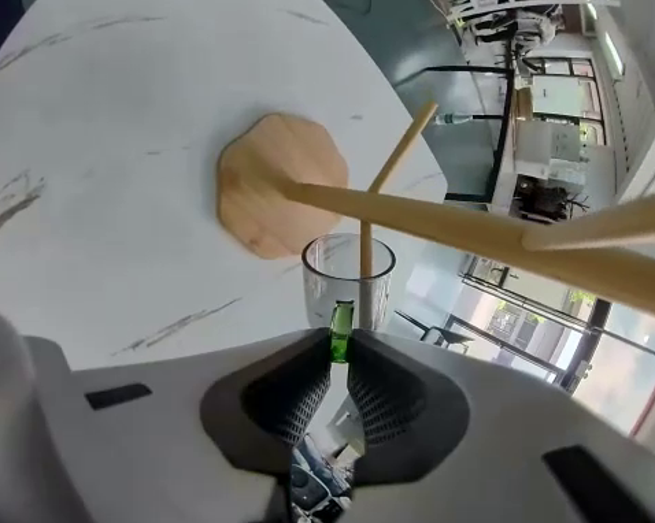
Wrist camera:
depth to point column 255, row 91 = 16.3 centimetres
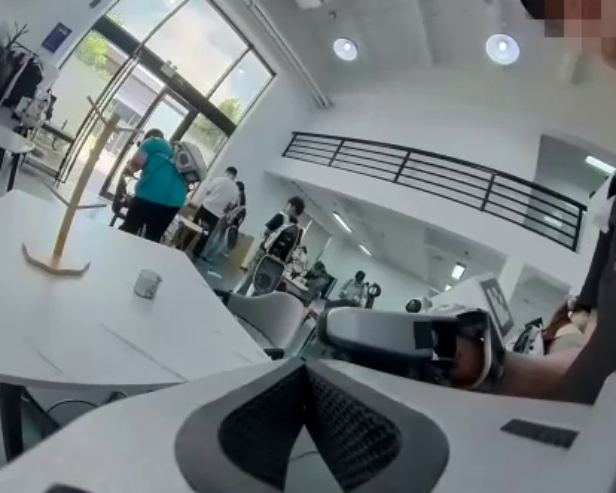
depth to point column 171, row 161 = 158.0 centimetres
